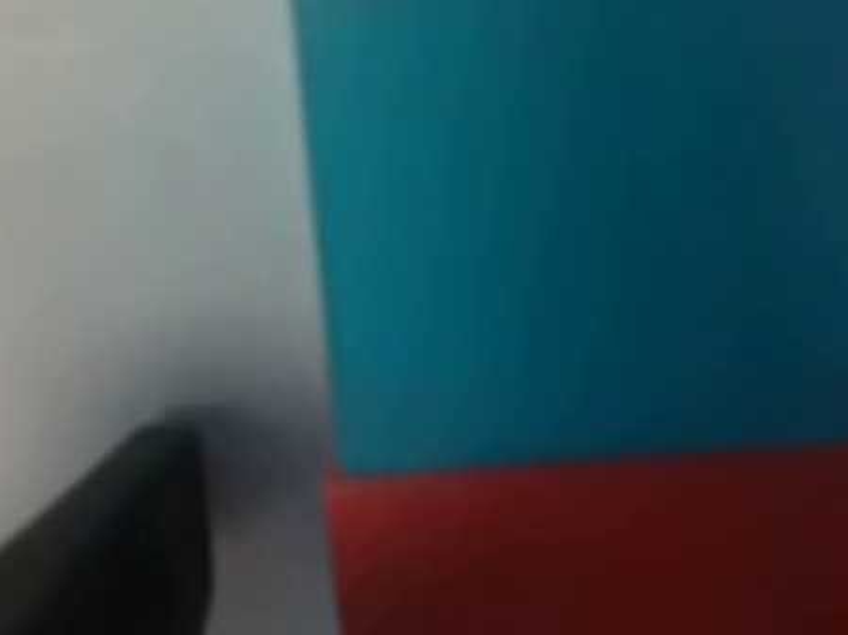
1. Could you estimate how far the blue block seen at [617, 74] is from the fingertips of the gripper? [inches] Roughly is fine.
2
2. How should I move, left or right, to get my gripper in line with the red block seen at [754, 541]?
right
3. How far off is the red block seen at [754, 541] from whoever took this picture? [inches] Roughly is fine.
4
